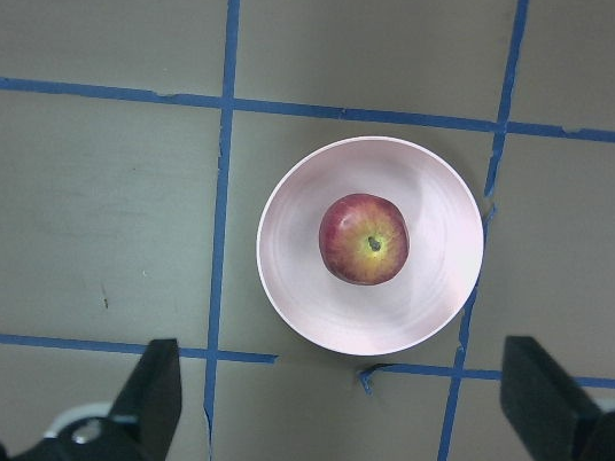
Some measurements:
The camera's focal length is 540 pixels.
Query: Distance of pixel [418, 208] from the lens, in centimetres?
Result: 48.0
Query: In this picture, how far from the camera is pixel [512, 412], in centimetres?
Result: 13.9
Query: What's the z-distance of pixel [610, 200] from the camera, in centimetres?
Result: 48.7
